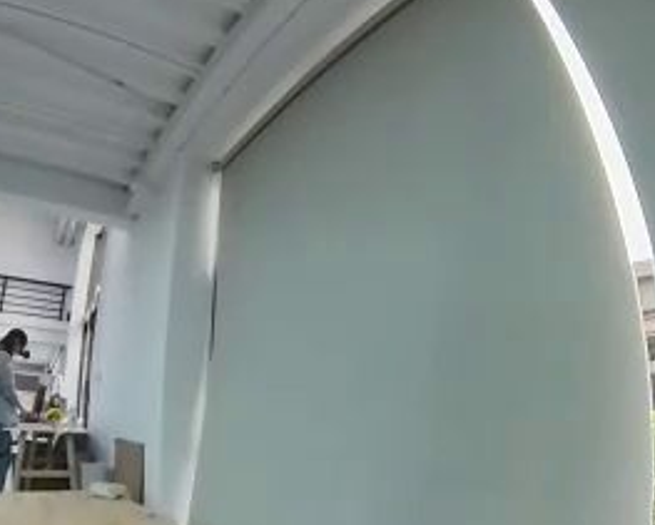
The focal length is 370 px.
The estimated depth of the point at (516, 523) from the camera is 60.7 centimeters.
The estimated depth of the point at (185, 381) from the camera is 167.2 centimeters.
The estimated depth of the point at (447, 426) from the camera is 80.0 centimeters.
